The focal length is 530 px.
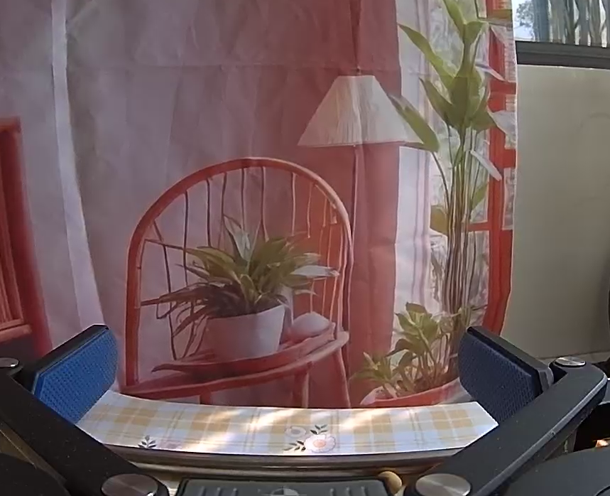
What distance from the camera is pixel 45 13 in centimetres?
58.3

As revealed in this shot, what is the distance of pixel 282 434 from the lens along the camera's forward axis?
0.640 m

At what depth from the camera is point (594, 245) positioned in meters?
1.547

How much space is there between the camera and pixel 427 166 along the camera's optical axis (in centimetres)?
100.3

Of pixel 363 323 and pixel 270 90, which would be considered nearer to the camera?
pixel 270 90

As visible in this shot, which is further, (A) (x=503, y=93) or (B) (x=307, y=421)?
(A) (x=503, y=93)

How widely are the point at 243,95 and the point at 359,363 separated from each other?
1.858 ft

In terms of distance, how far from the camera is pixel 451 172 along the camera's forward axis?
41.11 inches

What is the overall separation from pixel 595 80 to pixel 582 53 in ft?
0.399

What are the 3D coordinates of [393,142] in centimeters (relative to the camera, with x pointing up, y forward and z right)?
(18.9, 94.2, 16.1)

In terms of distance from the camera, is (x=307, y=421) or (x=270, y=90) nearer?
(x=307, y=421)

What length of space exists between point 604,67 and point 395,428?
1.400m

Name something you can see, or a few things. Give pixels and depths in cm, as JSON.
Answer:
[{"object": "white wall", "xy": [579, 164], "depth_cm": 149.2}, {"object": "printed backdrop", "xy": [225, 79], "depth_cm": 74.3}]

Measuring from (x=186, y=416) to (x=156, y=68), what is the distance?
47.7 centimetres

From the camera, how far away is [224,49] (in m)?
0.730

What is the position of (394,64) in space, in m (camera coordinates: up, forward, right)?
(0.325, 0.901, 0.162)

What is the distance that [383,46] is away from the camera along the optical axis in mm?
879

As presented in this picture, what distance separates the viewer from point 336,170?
884 millimetres
